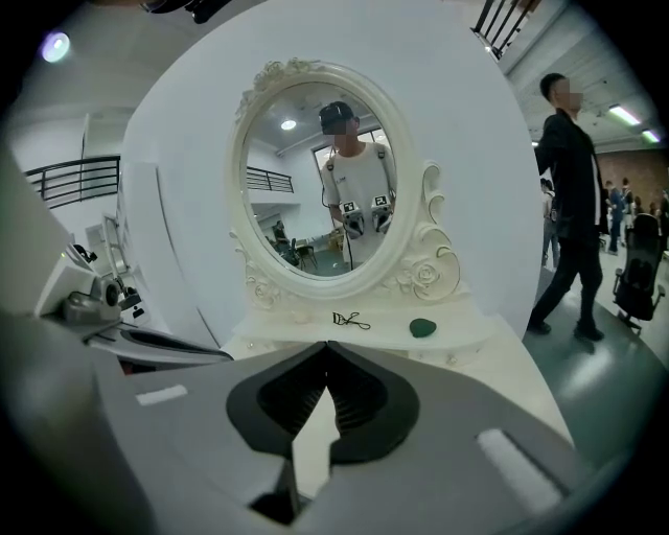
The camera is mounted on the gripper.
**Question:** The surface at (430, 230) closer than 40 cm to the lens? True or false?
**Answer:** True

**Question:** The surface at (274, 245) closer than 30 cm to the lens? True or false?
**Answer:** False

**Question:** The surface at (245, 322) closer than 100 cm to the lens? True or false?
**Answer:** True

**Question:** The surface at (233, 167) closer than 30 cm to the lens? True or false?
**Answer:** False

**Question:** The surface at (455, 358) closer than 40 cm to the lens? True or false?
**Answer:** True

